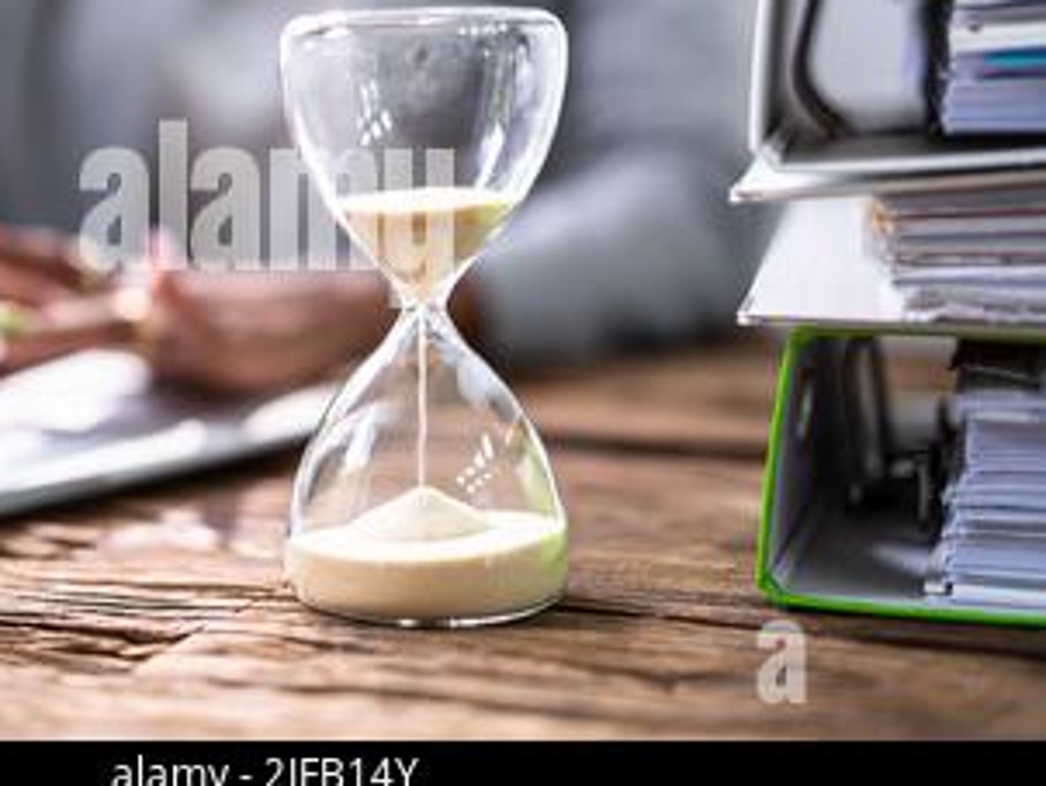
### What's the end-to-end length of the hourglass @ (424, 396)? Round it.
0.15 meters.

### I want to know how far the hourglass @ (424, 396) is from the camera. Round it.
0.74 meters.

